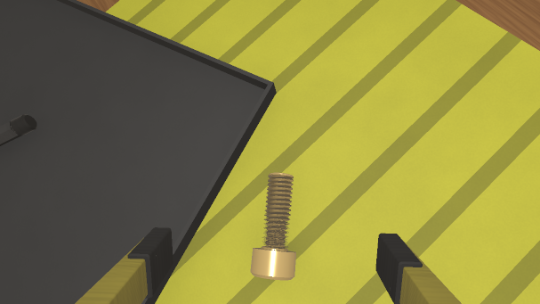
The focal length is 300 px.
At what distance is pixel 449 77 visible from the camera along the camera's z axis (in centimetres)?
14.6

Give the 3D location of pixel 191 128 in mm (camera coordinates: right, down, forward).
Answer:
(-41, -12, 156)

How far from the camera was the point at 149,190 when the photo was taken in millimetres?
149

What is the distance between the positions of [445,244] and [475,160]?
41 millimetres

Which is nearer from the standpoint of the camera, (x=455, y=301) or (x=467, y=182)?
(x=455, y=301)

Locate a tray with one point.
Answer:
(97, 145)

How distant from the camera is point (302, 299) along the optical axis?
12.7 cm

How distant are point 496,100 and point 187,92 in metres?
0.154

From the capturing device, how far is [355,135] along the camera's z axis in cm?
14.5

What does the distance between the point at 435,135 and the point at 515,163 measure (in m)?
0.034

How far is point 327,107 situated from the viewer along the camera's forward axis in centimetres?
15.1

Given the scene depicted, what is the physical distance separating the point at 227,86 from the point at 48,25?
136 mm

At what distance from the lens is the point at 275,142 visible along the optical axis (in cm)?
15.0

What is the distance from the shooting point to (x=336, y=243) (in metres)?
0.132

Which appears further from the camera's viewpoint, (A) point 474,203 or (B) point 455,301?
(A) point 474,203

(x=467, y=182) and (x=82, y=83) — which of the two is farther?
(x=82, y=83)

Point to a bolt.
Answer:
(275,251)

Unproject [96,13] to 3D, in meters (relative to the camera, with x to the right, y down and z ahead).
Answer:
(-0.108, -0.086, 0.183)

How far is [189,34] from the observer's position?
0.178m
